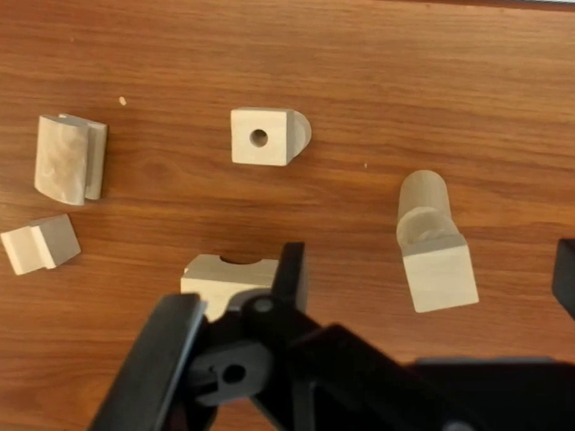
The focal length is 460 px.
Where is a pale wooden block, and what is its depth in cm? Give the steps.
Position in the image: (270, 140)
Edge pixels: (270, 108), (270, 165)
Size in pixels = 165 - 108 = 57 px
Real size ≈ 3.1 cm
Distance from the camera = focal length * real size / size in pixels = 460 * 3.1 / 57 = 25.0 cm
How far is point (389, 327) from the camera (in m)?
0.34
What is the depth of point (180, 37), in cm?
29.8
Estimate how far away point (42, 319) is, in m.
0.36
